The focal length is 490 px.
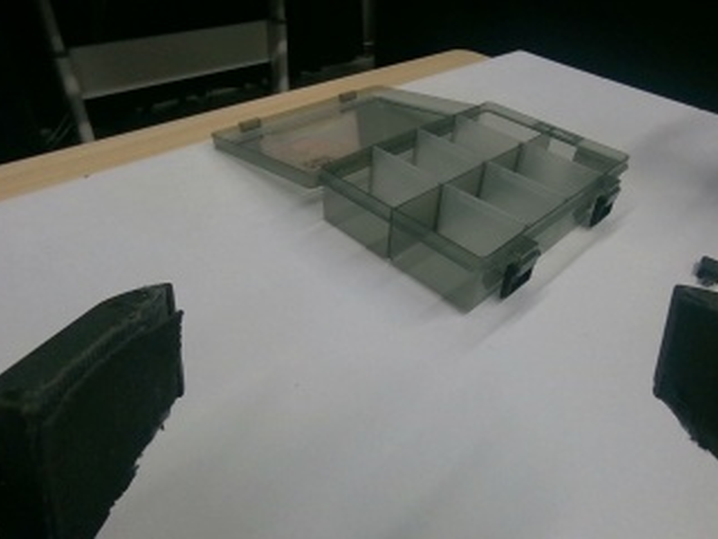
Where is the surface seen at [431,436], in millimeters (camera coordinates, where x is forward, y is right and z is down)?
(224, 34, 77)

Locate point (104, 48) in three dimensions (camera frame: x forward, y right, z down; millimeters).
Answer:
(1500, -774, -673)

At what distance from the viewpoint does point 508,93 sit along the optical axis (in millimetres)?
554

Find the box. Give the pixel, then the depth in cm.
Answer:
(479, 223), 30.3 cm

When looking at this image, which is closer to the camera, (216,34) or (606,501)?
(606,501)

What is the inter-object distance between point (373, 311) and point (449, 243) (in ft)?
0.193

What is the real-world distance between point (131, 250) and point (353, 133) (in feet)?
0.725

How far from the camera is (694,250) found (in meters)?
0.345

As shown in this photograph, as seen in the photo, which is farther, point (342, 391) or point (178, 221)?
point (178, 221)

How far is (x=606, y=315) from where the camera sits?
0.290 metres

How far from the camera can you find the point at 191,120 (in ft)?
1.630

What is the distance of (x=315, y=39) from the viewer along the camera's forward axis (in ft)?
7.368

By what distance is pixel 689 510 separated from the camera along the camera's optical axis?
202 mm

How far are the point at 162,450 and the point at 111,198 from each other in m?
0.211

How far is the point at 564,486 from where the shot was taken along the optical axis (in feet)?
0.684

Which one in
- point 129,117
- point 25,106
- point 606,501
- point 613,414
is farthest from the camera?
point 129,117

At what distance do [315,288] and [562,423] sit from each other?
153 millimetres

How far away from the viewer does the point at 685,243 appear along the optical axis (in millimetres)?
351
